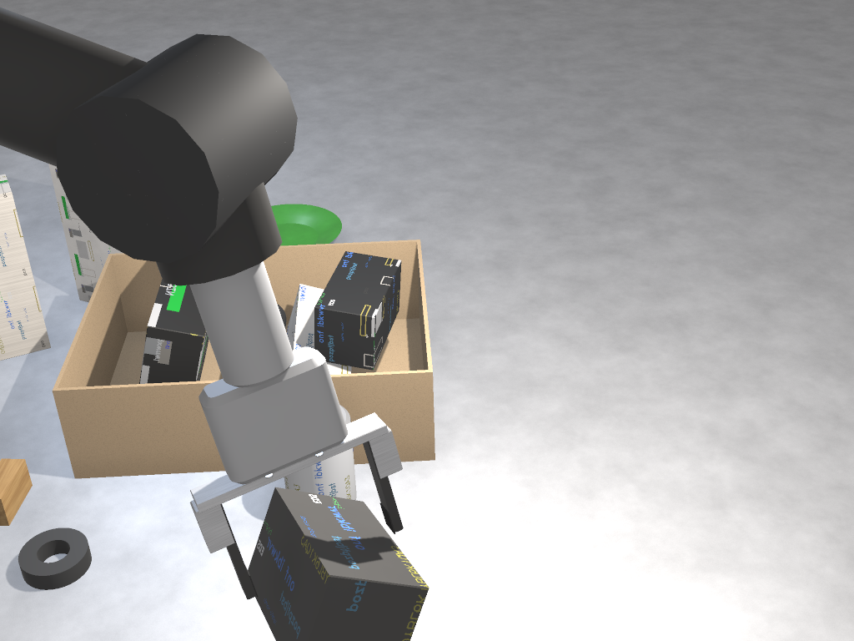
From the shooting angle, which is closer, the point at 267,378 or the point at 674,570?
the point at 267,378

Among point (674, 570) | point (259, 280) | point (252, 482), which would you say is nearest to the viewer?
point (259, 280)

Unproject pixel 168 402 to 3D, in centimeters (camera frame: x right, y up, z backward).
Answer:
(-27.5, -8.7, -115.2)

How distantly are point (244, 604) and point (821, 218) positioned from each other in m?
1.106

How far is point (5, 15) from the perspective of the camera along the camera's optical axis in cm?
59.3

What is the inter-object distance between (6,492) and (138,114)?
28.11 inches

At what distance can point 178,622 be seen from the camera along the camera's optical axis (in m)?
1.020

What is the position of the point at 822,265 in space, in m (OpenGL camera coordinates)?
(0.569, 0.079, -1.558)

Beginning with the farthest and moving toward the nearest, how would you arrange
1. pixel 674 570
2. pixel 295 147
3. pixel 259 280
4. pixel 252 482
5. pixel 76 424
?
pixel 295 147 → pixel 76 424 → pixel 674 570 → pixel 252 482 → pixel 259 280

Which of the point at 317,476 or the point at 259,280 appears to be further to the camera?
the point at 317,476

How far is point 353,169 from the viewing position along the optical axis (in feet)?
6.186

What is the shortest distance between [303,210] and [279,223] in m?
0.043

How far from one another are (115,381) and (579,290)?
2.085ft

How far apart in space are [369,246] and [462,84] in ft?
3.041

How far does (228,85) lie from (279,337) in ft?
0.497

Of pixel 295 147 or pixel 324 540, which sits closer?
pixel 324 540

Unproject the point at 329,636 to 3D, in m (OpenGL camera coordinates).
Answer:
(-0.060, -0.193, -0.664)

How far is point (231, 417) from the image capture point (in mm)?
650

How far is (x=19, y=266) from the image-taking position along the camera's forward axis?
4.443ft

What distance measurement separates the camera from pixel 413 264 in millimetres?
1416

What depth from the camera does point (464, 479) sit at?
3.881 feet

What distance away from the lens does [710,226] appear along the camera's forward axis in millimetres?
1670

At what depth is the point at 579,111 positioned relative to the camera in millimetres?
2086
